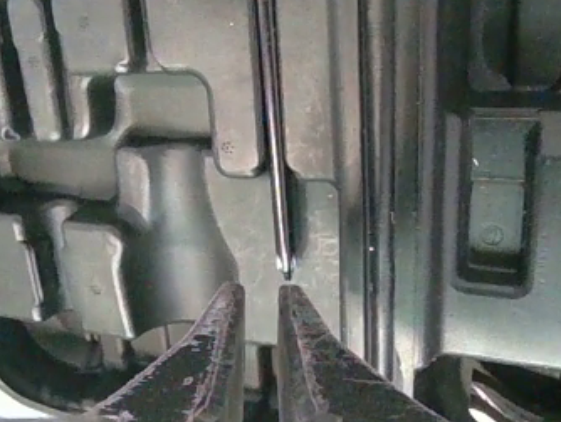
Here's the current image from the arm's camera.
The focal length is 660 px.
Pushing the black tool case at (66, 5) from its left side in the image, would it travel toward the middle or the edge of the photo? The middle
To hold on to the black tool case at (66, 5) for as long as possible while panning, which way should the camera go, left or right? Left
